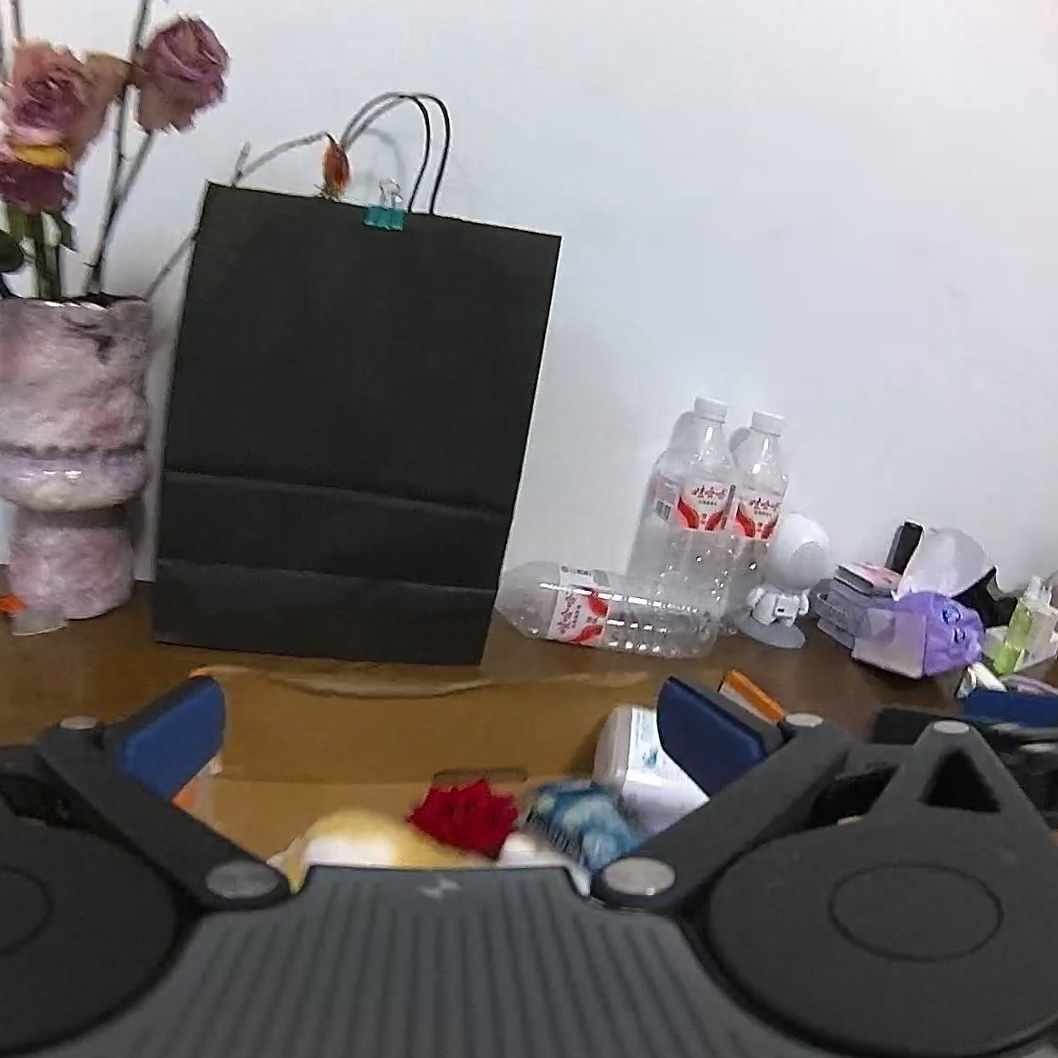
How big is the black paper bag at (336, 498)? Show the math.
Real size ≈ 31.7 cm
Edges: (312, 655), (378, 229)
Apparent size = √((378 - 312)² + (655 - 229)²) = 431 px
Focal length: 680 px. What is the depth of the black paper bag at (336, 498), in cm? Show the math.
Depth = focal length × real size / apparent size = 680 × 31.7 / 431 = 50.0 cm
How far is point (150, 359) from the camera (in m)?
0.501
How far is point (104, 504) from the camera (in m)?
0.453
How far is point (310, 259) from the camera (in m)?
0.436
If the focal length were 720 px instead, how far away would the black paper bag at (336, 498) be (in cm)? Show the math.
Depth = focal length × real size / apparent size = 720 × 31.7 / 431 = 53.0 cm
